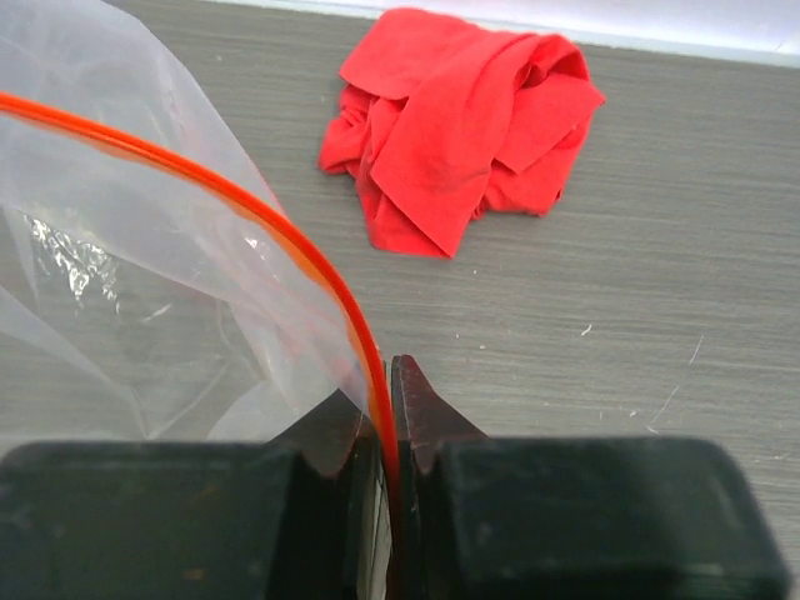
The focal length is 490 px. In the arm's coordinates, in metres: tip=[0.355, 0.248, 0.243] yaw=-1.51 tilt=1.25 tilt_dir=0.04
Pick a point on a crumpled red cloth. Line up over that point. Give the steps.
Crumpled red cloth: at (456, 119)
Going straight down, the gripper lands at: (376, 442)
Offset right in the picture ≈ 0.053 m
Offset up in the picture ≈ 0.208 m
Picture right, in the arm's axes = (cos(yaw), sin(yaw)) = (cos(-1.51), sin(-1.51)) = (0.061, -0.998)
Picture up, in the arm's axes = (-sin(yaw), cos(yaw)) = (0.998, 0.061)
Move = offset right * picture right + offset up * picture up = 0.053 * (0.061, -0.998) + 0.208 * (0.998, 0.061) = (0.211, -0.040) m
New position = tip + move = (0.355, 0.248) + (0.211, -0.040) = (0.566, 0.208) m
Length of the move = sqrt(0.211^2 + (-0.040)^2) = 0.215 m
Already lined up (within 0.02 m)? 0.215 >= 0.02, so no
